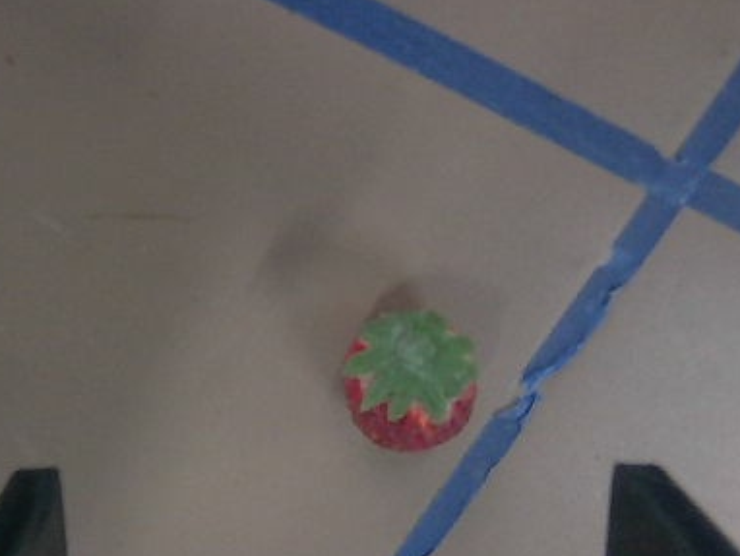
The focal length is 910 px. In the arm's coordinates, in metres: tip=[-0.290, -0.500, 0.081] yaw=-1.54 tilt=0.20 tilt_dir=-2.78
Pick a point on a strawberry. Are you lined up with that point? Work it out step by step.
Strawberry: pixel (409, 369)
Where the gripper would land: (301, 319)
Gap right in the image ≈ 0.022 m
Gap up in the image ≈ -0.001 m
Image right, in the arm's axes = (cos(yaw), sin(yaw)) = (cos(-1.54), sin(-1.54)) = (0.031, -1.000)
Image up, in the arm's axes = (-sin(yaw), cos(yaw)) = (1.000, 0.031)
Move = gap right × image right + gap up × image up = 0.022 × (0.031, -1.000) + (-0.001) × (1.000, 0.031) = (0.000, -0.022) m
New position = tip + move = (-0.290, -0.500) + (0.000, -0.022) = (-0.290, -0.522) m
Distance to move = √(0.000² + (-0.022)²) = 0.022 m
Lined up (within 0.02 m)? 0.022 ≥ 0.02, so no
